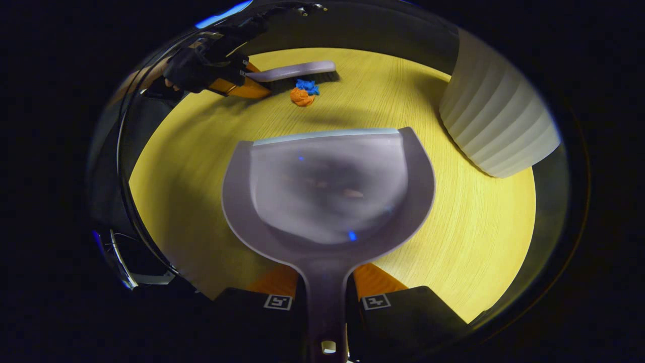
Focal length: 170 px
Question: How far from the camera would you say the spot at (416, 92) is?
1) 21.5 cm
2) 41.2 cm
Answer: 1) 21.5 cm

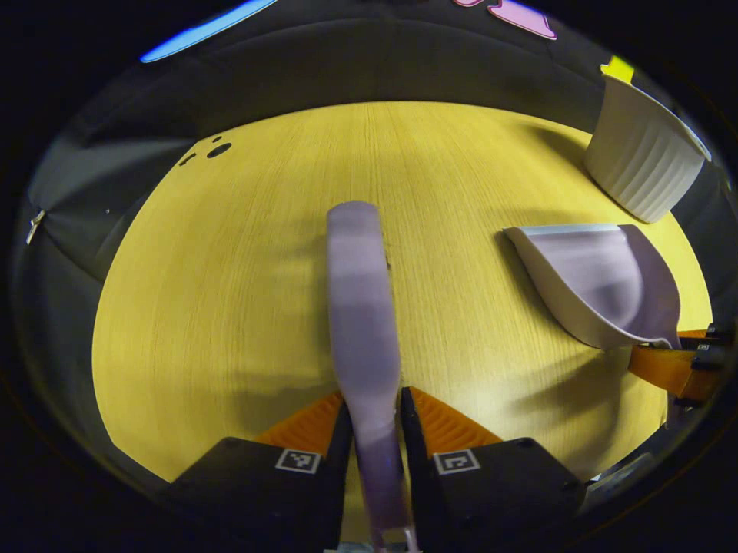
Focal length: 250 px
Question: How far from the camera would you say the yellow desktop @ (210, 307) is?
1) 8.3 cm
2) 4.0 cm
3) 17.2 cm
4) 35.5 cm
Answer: 3) 17.2 cm

